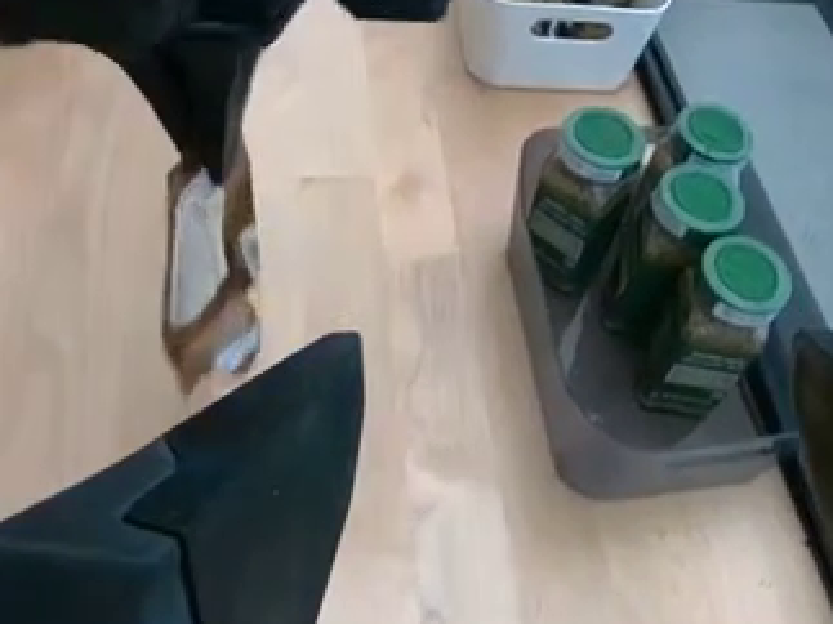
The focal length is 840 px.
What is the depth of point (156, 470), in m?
0.068
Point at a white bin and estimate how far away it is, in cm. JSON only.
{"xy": [517, 52], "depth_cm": 57.9}
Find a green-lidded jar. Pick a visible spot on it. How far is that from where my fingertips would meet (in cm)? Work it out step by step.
Where the fingertips would meet: at (574, 367), depth ≈ 10.9 cm
Green-lidded jar: at (589, 171), depth ≈ 42.9 cm
Forward = object depth - fingertip depth = 42.9 - 10.9 = 32.0 cm
Right of the fingertips ≈ 3.9 cm
Down from the fingertips ≈ -4.6 cm
Total distance = √(forward² + right² + down²) = √(32.0² + 3.9² + (-4.6)²) = 32.6 cm
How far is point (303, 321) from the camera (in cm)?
46.3
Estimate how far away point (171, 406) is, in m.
0.420
